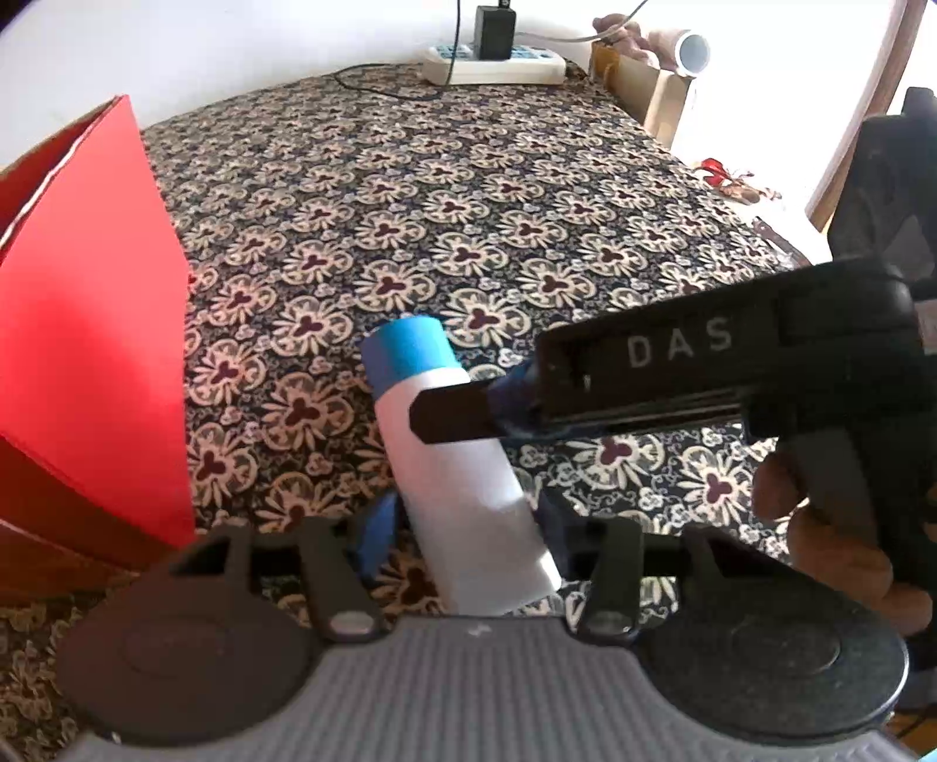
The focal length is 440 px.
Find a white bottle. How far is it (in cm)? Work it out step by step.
Location: (462, 481)
Endpoints: (398, 491), (501, 446)
Apparent span = √((501 - 398)² + (491 - 446)²) = 112 px
Real span ≈ 3.9 cm
Distance = focal length × real span / apparent span = 440 × 3.9 / 112 = 15.3 cm
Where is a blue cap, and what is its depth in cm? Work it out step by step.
Location: (409, 349)
Endpoints: (365, 367), (446, 337)
Apparent span = √((446 - 365)² + (367 - 337)²) = 86 px
Real span ≈ 3.5 cm
Distance = focal length × real span / apparent span = 440 × 3.5 / 86 = 17.9 cm
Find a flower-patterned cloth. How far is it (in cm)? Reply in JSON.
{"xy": [468, 206], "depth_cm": 27.3}
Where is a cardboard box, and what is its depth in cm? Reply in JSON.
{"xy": [644, 88], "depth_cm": 40.1}
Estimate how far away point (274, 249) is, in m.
0.241
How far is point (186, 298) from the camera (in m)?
0.216
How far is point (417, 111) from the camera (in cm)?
36.4
